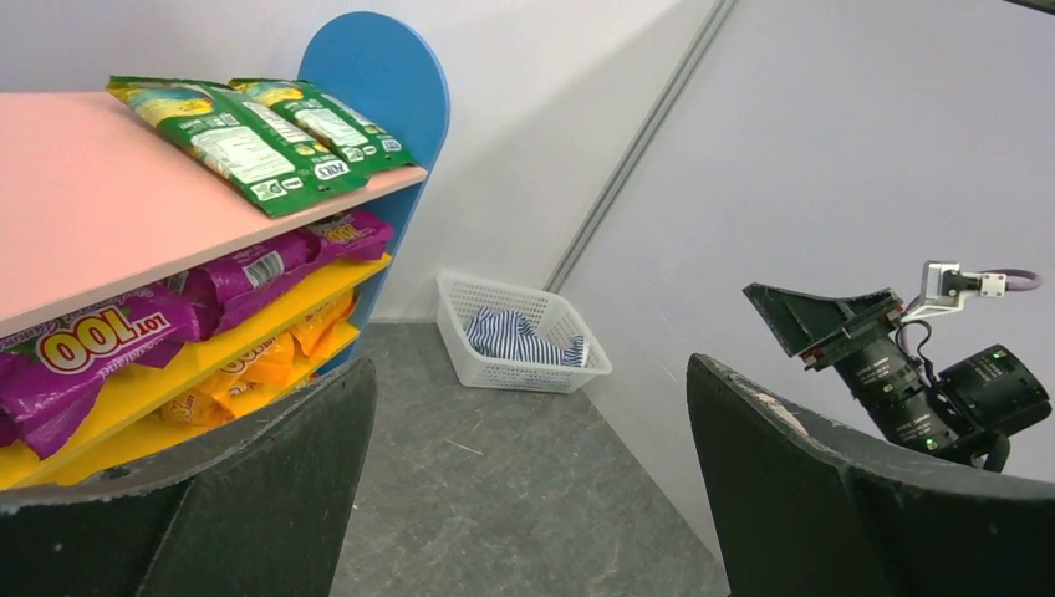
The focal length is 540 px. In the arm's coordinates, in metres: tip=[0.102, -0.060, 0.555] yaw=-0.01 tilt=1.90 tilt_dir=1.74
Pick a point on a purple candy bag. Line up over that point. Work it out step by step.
Purple candy bag: at (60, 357)
Spot straight below the gripper: below the picture
Offset right in the picture ≈ -0.206 m
Offset up in the picture ≈ 0.135 m
Picture right, in the arm's axes = (cos(yaw), sin(yaw)) = (cos(-0.01), sin(-0.01)) = (1.000, -0.010)
Picture up, in the arm's axes = (-sin(yaw), cos(yaw)) = (0.010, 1.000)
Move = offset right · picture right + offset up · picture up = -0.206 · (1.000, -0.010) + 0.135 · (0.010, 1.000) = (-0.205, 0.137) m
New position = tip + move = (0.102, -0.060) + (-0.205, 0.137) = (-0.103, 0.077) m
Length of the move = √((-0.205)² + 0.137²) = 0.247 m
Lined up before the move (within 0.02 m)? 0.247 ≥ 0.02, so no
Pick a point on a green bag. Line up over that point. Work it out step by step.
Green bag: at (280, 167)
Spot straight below the gripper: below the picture
Offset right in the picture ≈ -0.175 m
Offset up in the picture ≈ 0.328 m
Picture right, in the arm's axes = (cos(yaw), sin(yaw)) = (cos(-0.01), sin(-0.01)) = (1.000, -0.010)
Picture up, in the arm's axes = (-sin(yaw), cos(yaw)) = (0.010, 1.000)
Move = offset right · picture right + offset up · picture up = -0.175 · (1.000, -0.010) + 0.328 · (0.010, 1.000) = (-0.172, 0.330) m
New position = tip + move = (0.102, -0.060) + (-0.172, 0.330) = (-0.070, 0.270) m
Length of the move = √((-0.172)² + 0.330²) = 0.372 m
Lined up before the move (within 0.02 m)? 0.372 ≥ 0.02, so no
